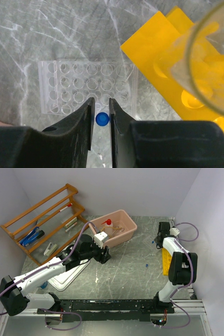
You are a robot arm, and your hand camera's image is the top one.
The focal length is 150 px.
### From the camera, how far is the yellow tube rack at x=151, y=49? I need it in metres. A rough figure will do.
0.11

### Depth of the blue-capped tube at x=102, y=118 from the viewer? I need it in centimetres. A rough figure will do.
14

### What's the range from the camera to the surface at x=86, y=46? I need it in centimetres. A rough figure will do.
22

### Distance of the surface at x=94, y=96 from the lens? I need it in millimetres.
229

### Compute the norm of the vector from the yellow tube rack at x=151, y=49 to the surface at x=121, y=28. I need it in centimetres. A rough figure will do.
10

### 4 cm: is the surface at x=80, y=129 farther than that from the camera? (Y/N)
Y

